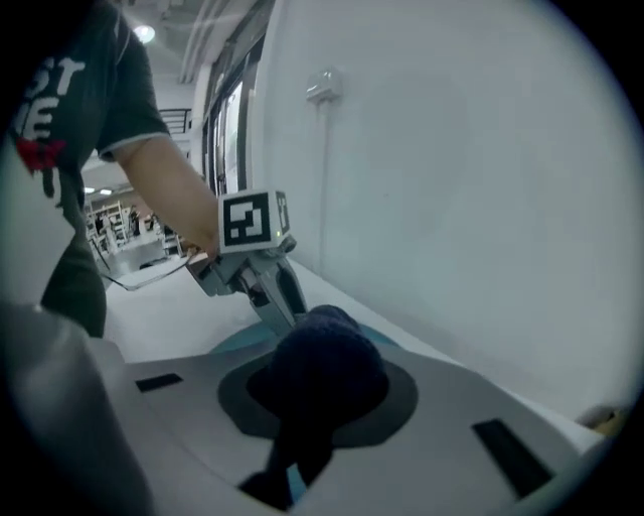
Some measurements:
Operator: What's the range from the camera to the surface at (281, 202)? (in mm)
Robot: 159 mm
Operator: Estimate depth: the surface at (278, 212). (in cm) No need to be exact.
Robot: 15 cm
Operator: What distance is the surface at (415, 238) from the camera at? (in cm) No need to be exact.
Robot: 26 cm
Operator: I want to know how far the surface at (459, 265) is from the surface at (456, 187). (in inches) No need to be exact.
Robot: 5 in
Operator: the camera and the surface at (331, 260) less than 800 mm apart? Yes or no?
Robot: yes
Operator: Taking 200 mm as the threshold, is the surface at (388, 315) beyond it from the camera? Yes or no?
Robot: yes
